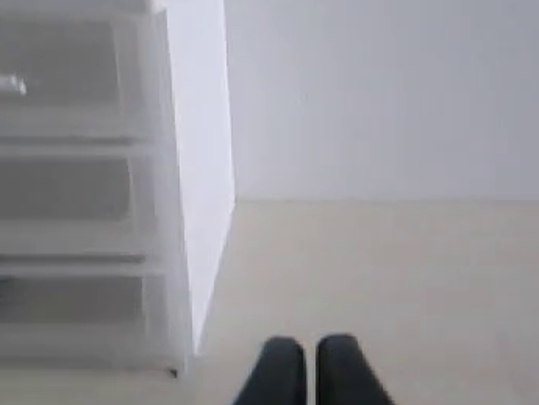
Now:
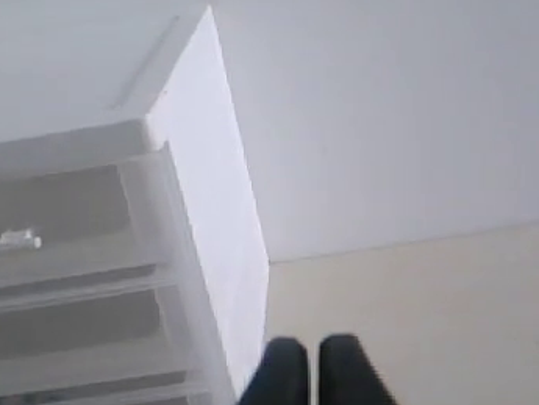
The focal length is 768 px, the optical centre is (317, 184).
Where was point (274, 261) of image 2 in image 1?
[241, 199]
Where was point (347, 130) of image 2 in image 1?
[334, 77]
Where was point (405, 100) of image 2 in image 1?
[394, 57]
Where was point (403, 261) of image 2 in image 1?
[368, 216]
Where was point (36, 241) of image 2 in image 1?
[21, 88]
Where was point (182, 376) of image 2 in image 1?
[141, 258]
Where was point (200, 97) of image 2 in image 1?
[201, 0]
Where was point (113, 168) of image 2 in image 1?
[108, 26]
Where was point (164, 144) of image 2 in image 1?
[162, 12]
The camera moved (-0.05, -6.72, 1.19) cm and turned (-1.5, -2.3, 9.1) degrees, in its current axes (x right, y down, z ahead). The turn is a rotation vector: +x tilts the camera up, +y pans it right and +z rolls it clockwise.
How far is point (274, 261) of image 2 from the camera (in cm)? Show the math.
In image 1: (241, 199)
Lens distortion: small
With the camera's turn undone = (241, 199) rotated by (1.5, 2.3, -9.1) degrees = (274, 188)
Shift in y = 188 - 261 = -73 px
Pixels from centre = 188 - 184 = 4 px
Depth = (focal length * move down - pixels from centre * move ahead) / shift = (768 * (-6.72) - 4 * 1.19) / (-73) = (-5160.96 - 4.76) / (-73) = -5165.72 / (-73) = 70.8 cm
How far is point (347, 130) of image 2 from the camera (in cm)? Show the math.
In image 1: (334, 77)
Lens distortion: small
With the camera's turn undone = (334, 77) rotated by (1.5, 2.3, -9.1) degrees = (346, 53)
Shift in y = 53 - 130 = -77 px
Pixels from centre = 53 - 184 = -131 px
Depth = (focal length * move down - pixels from centre * move ahead) / shift = (768 * (-6.72) - (-131) * 1.19) / (-77) = (-5160.96 - (-155.89)) / (-77) = -5005.07 / (-77) = 65.0 cm
